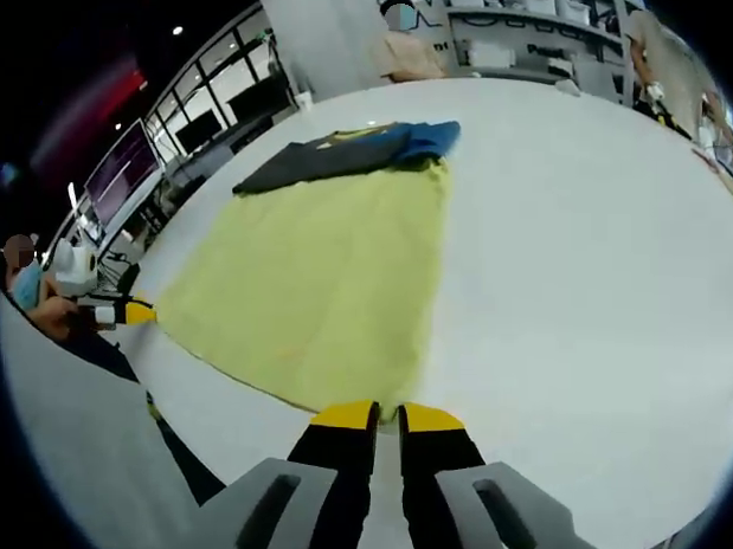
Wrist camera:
Q: Is the spot at (521, 368) nearer than 300 millimetres to the camera or not?
A: yes
Q: Check whether the distance from the camera to the spot at (372, 418) is below 200 millimetres.
A: yes
Q: which one is more distant the spot at (523, 99) or the dark garment at (341, 155)
A: the spot at (523, 99)
Q: between the spot at (550, 444) and the spot at (473, 189) which is further from camera
A: the spot at (473, 189)
Q: Depth-wise, the spot at (346, 231) or the spot at (368, 321): which comes first?
A: the spot at (368, 321)
Q: What is the direct line distance between the dark garment at (341, 155) and the spot at (521, 368)?
A: around 349 millimetres
